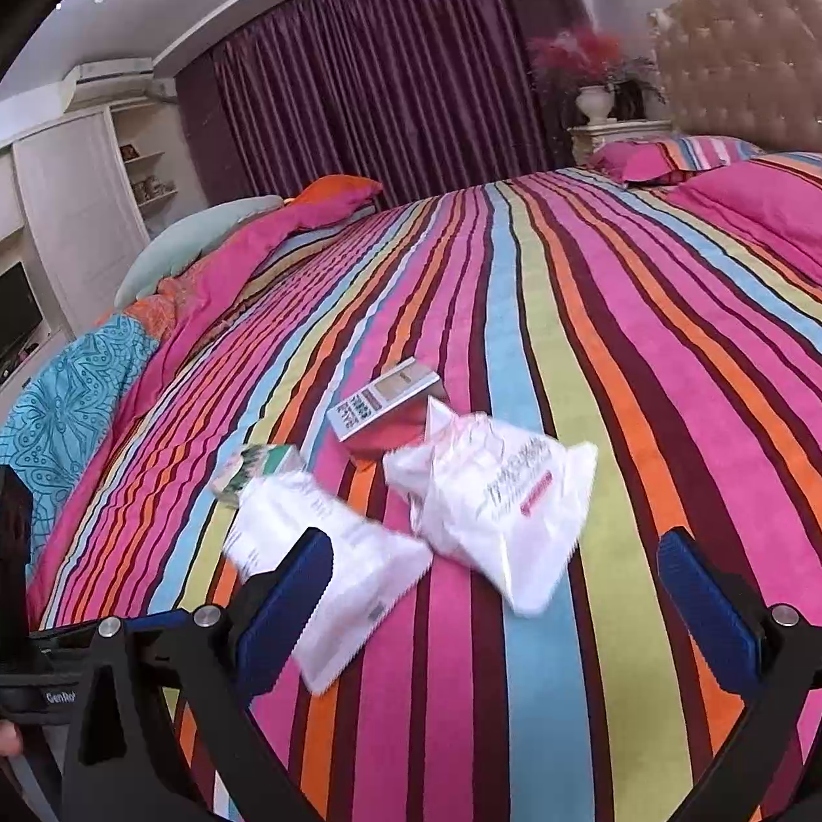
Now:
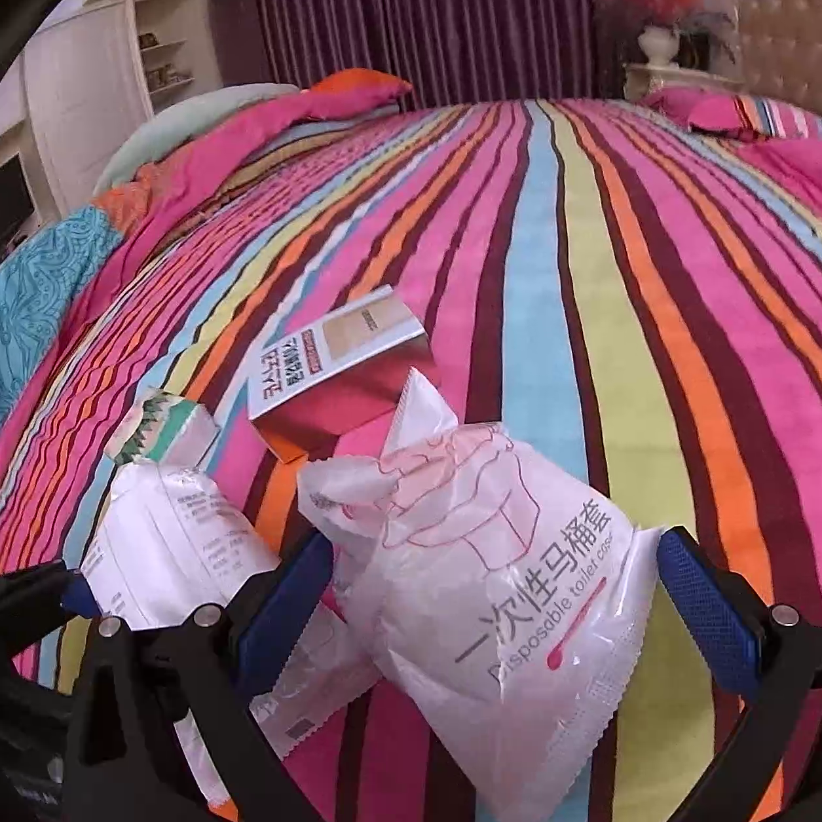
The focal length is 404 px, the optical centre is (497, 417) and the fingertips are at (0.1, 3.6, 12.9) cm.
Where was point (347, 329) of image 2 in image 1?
[391, 384]
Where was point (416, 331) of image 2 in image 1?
[435, 378]
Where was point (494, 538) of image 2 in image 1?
[483, 457]
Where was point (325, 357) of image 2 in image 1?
[382, 400]
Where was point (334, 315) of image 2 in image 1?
[377, 380]
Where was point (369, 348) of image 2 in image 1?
[408, 392]
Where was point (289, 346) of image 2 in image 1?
[355, 400]
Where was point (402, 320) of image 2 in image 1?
[425, 374]
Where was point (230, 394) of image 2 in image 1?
[309, 439]
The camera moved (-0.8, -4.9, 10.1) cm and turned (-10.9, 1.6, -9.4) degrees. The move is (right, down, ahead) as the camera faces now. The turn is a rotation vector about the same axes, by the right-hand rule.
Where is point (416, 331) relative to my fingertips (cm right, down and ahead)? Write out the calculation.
Match in image 1: (435, 378)
Lens distortion: small
With the camera's turn undone = (435, 378) rotated by (10.9, -1.6, 9.4) degrees = (435, 287)
Disparity in y = 287 - 331 = -44 px
Pixels from centre = 287 - 417 = -130 px
Depth = (focal length · move down - pixels from centre · move ahead) / disparity = (404 · (-4.9) - (-130) · 10.1) / (-44) = (-1979.6 - (-1313)) / (-44) = -666.6 / (-44) = 15.2 cm
Right of the camera = (x - centre x) · depth / focal length = (416 - 497) · 15.2 / 404 = -3.0 cm
Down from the camera = (y - centre y) · depth / focal length = (331 - 417) · 15.2 / 404 = -3.2 cm
Offset = (right, down, depth) - fingertips = (-3.0, -3.2, 15.2) - (0.1, 3.6, 12.9) = (-3.1, -6.8, 2.3) cm
Would the fingertips close on that exact spot? no
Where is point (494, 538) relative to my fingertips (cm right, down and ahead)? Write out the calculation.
Match in image 1: (483, 457)
Lens distortion: small
With the camera's turn undone = (483, 457) rotated by (10.9, -1.6, 9.4) degrees = (472, 376)
Disparity in y = 376 - 538 = -162 px
Pixels from centre = 376 - 417 = -41 px
Depth = (focal length · move down - pixels from centre · move ahead) / disparity = (404 · (-4.9) - (-41) · 10.1) / (-162) = (-1979.6 - (-414.1)) / (-162) = -1565.5 / (-162) = 9.7 cm
Right of the camera = (x - centre x) · depth / focal length = (494 - 497) · 9.7 / 404 = -0.1 cm
Down from the camera = (y - centre y) · depth / focal length = (538 - 417) · 9.7 / 404 = 2.9 cm
Offset = (right, down, depth) - fingertips = (-0.1, 2.9, 9.7) - (0.1, 3.6, 12.9) = (-0.2, -0.7, -3.2) cm
Would the fingertips close on that exact spot? maybe
